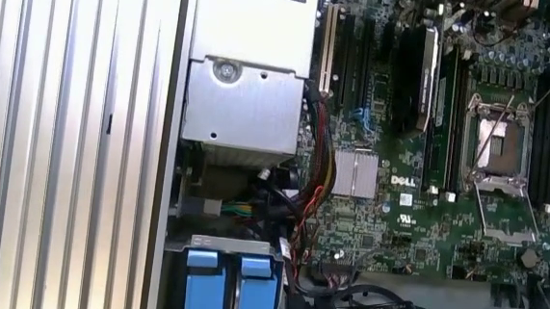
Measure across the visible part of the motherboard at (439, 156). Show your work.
Physical span ~ 24.3 cm
Opposite edges: (436, 277), (444, 18)
Apparent span = sqrt((444 - 436)**2 + (277 - 18)**2) = 259 px
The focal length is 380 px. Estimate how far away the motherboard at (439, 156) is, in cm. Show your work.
Distance from the camera = focal length * physical span / apparent span = 380 * 24.3 / 259 = 35.7 cm
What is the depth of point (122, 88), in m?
0.355
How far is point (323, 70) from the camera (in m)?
0.350
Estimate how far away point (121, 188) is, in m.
0.354
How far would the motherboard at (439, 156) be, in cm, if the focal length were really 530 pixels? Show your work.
Distance from the camera = focal length * physical span / apparent span = 530 * 24.3 / 259 = 49.7 cm
